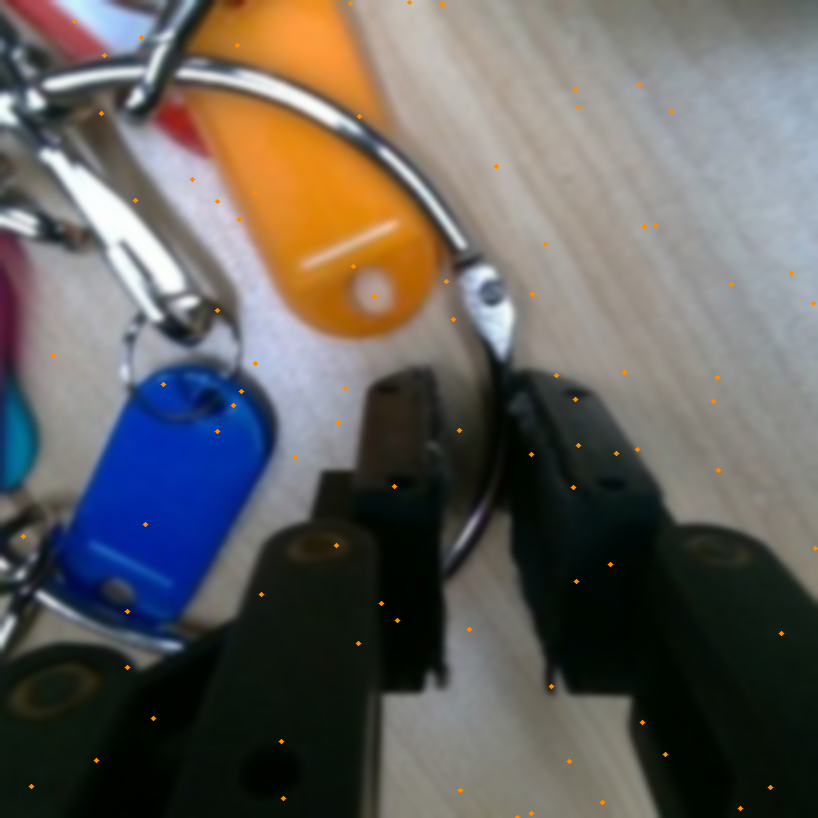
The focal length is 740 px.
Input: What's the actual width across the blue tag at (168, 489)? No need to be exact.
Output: 22 mm
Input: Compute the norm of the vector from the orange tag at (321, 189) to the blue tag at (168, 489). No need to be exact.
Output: 50 mm
